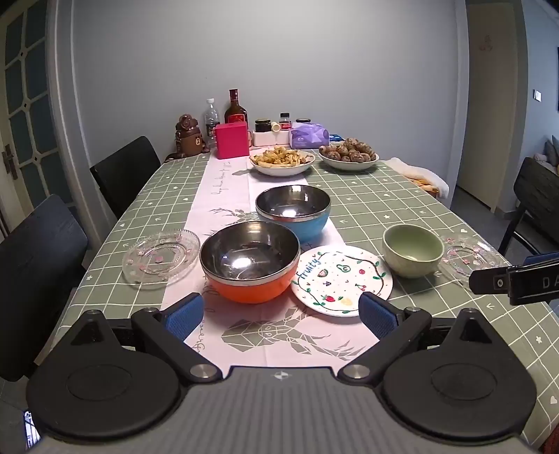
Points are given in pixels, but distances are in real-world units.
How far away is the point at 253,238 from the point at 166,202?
0.367 m

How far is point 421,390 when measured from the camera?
0.047 m

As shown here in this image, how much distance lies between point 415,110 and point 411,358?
147.2cm

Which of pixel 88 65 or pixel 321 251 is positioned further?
pixel 88 65

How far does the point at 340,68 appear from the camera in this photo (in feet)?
3.302

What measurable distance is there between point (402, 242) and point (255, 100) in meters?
0.931

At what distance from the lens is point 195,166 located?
85.5 centimetres

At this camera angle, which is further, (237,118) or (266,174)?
(237,118)

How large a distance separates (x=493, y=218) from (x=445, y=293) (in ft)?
7.635

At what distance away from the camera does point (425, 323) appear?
8.1 centimetres

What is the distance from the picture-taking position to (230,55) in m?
0.906

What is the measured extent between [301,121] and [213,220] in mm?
715

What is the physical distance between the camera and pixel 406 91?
1.096 meters

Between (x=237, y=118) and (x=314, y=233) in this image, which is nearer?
(x=314, y=233)

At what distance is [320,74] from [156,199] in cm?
89.3

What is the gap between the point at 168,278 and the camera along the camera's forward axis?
1.251 ft

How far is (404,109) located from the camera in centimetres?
115.1

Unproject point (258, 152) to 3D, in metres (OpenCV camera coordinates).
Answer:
(-0.084, -0.307, 0.958)

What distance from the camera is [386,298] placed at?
0.313 m

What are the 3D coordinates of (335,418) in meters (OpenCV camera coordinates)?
(0.012, 0.040, 0.045)

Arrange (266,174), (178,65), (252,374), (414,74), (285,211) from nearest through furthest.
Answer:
1. (252,374)
2. (285,211)
3. (266,174)
4. (178,65)
5. (414,74)

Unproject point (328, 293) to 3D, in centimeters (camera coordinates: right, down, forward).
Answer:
(6.5, 8.1, 34.1)

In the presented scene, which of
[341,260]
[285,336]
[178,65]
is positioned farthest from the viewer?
[178,65]
